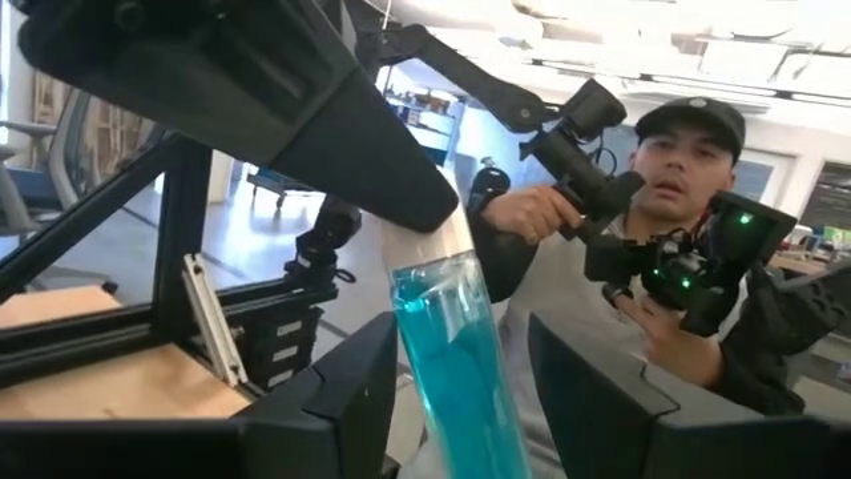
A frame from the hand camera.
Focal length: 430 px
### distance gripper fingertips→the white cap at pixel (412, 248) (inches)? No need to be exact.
1 inch away.

